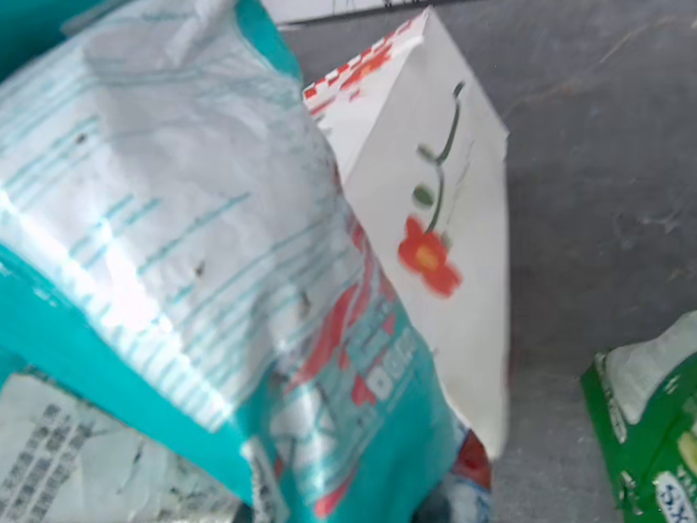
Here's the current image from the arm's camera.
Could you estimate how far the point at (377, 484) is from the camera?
8.1 centimetres
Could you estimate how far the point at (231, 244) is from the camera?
7.5 centimetres
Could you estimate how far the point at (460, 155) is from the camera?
32.1 centimetres
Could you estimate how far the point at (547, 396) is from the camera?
35.1 centimetres
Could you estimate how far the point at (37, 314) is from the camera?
7.6 centimetres
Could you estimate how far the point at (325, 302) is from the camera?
8.2 centimetres
